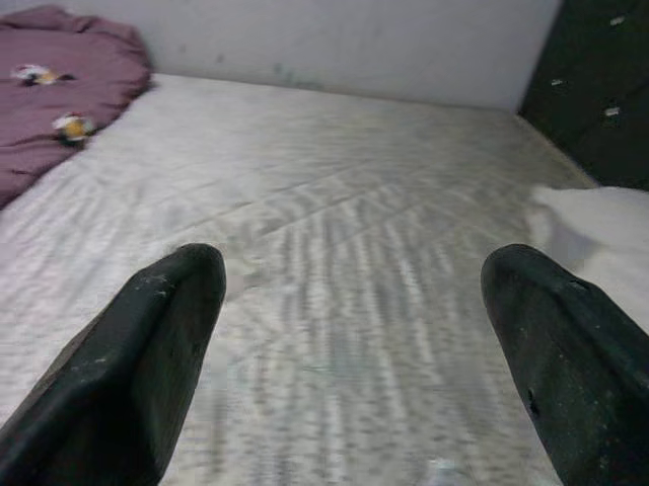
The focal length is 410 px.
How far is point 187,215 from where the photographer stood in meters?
0.714

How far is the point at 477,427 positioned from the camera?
0.464 meters

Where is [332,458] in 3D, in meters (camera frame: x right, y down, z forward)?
(0.004, 0.218, 0.418)

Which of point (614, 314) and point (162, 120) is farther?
point (162, 120)

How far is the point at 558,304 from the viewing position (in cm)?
7.2

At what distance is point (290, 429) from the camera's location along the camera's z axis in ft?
1.432

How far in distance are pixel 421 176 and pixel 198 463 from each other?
0.736m

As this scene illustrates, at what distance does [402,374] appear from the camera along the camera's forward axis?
0.508 meters

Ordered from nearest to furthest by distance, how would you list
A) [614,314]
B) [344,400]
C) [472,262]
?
[614,314]
[344,400]
[472,262]

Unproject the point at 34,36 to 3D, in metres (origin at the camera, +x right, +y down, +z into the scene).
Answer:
(-0.778, -0.550, 1.090)

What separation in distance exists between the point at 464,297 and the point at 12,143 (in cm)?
86.6

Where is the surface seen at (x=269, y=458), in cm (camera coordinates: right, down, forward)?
(-5.9, 21.4, 41.1)

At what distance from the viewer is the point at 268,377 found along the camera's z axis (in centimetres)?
48.3

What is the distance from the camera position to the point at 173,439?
0.256 feet

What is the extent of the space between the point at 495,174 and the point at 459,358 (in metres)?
0.602

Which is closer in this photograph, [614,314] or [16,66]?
[614,314]

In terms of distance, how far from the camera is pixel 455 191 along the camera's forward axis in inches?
35.65

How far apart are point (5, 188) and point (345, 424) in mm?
662

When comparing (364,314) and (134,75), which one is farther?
(134,75)

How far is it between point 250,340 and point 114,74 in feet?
2.981

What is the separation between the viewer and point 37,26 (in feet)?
3.668

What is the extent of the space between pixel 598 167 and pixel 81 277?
1131 mm

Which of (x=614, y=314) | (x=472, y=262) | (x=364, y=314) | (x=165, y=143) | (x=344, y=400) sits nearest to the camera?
(x=614, y=314)
